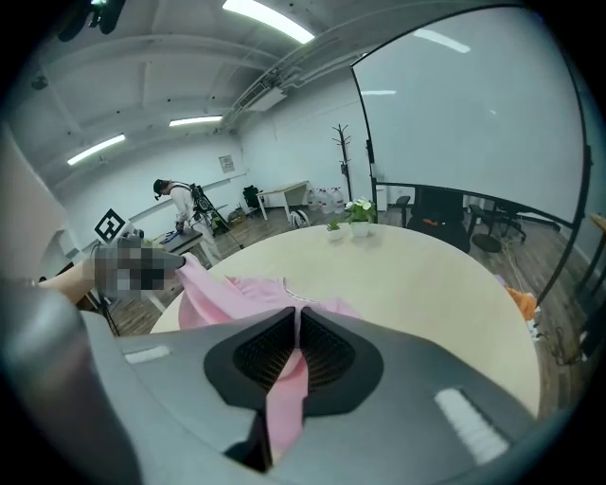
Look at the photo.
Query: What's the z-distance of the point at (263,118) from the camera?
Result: 10.7 ft
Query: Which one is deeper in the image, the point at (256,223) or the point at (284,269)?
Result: The point at (256,223)
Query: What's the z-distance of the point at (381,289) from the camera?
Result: 1.0 ft
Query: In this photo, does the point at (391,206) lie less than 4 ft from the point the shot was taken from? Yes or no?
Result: No
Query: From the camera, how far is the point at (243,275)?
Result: 1.6 ft
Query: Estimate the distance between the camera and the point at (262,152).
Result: 12.7 ft
